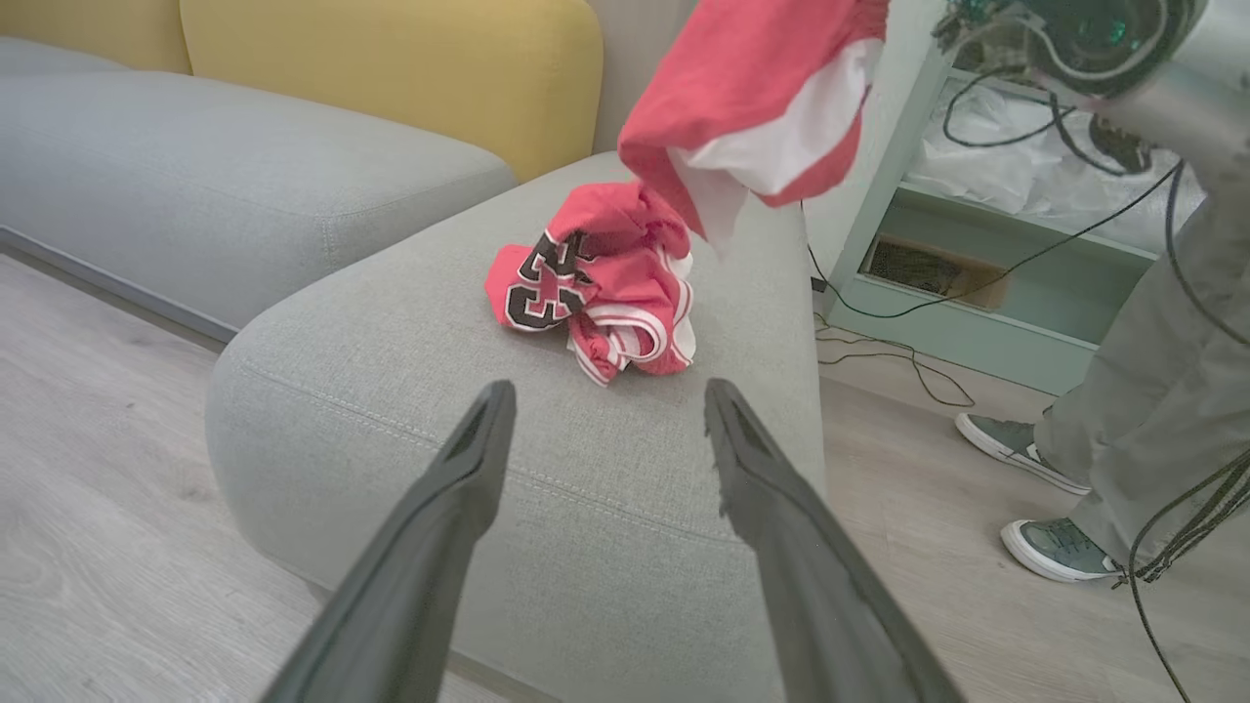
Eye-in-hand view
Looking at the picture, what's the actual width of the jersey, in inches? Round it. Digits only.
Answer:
7
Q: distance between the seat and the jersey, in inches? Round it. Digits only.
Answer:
7
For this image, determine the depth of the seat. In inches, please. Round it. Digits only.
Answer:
15
